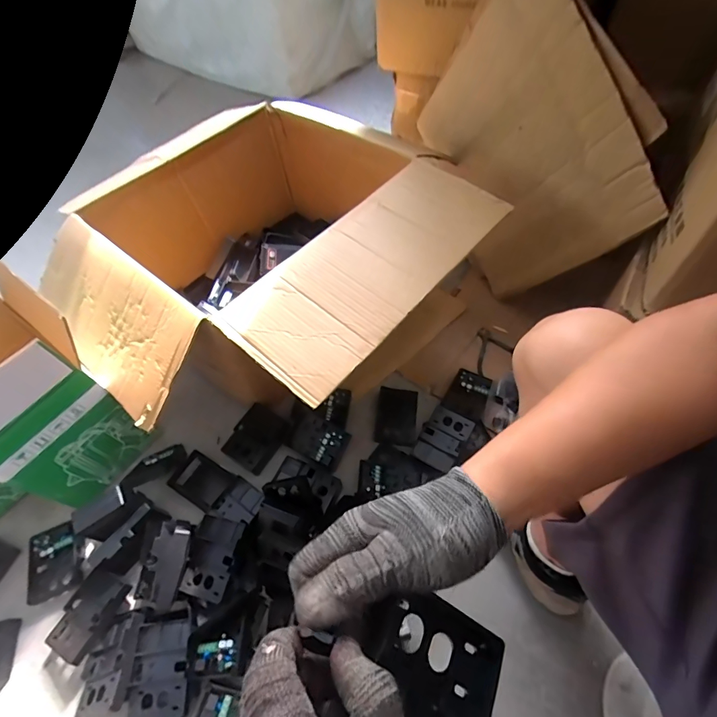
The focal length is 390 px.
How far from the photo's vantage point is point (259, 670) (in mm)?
180

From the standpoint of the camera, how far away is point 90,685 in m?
0.59

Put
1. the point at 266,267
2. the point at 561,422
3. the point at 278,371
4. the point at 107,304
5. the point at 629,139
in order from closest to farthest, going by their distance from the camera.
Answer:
the point at 561,422, the point at 278,371, the point at 629,139, the point at 107,304, the point at 266,267

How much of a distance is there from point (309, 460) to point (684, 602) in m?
0.58

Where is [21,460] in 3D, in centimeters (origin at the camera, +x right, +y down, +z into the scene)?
(-54.4, 16.5, 62.5)

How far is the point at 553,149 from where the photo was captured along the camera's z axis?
78.0 cm

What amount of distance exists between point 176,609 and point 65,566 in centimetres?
25.4

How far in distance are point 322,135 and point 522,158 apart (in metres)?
0.47

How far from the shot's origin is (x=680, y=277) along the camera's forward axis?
0.55m

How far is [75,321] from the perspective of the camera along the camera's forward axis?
729mm

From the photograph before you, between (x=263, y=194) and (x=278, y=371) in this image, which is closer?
(x=278, y=371)

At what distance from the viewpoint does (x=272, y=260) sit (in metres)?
1.00

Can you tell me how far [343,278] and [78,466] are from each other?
60.6 cm

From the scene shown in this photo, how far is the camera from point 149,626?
24.80 inches

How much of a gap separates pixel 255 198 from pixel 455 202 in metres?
0.60

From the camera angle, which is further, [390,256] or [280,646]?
[390,256]

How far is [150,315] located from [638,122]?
2.834 feet

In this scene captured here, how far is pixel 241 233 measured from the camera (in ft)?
3.64

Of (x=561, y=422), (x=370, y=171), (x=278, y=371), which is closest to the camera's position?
(x=561, y=422)

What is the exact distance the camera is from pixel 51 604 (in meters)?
0.69

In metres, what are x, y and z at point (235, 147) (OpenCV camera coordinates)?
(-0.313, -0.535, 0.980)

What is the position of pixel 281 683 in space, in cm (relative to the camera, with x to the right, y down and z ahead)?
(-3.5, 14.8, 17.6)

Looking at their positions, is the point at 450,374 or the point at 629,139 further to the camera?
the point at 450,374
